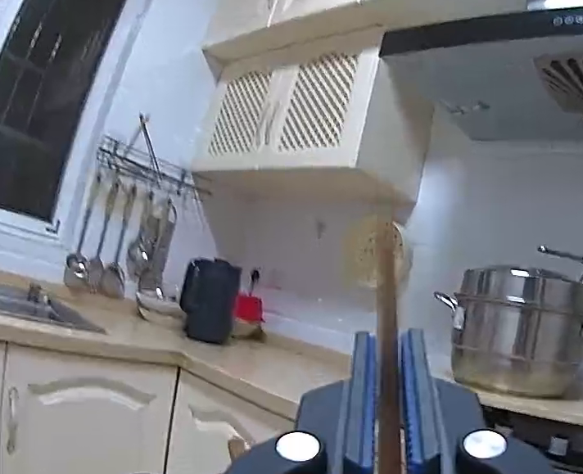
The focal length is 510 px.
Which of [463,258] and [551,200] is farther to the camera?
[463,258]

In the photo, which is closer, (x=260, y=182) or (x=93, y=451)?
(x=93, y=451)

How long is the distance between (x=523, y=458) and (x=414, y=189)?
1454mm

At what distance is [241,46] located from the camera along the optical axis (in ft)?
5.595

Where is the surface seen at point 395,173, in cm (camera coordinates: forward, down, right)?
(140.2, -17.9, 29.5)

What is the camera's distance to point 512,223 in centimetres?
126.3

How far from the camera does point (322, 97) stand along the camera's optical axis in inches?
56.46

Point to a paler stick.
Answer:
[389,294]

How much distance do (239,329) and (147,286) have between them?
0.352m

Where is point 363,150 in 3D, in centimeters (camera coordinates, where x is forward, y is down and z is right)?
(129.7, -22.7, 18.8)

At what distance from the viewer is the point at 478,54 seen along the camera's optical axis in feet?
3.086

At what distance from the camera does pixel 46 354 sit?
0.934 metres

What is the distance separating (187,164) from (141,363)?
900mm

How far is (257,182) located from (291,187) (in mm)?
128

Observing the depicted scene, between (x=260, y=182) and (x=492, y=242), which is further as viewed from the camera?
(x=260, y=182)

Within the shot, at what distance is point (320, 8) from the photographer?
1.370 metres

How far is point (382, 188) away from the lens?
142.0cm

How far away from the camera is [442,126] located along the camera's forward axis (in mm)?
1493
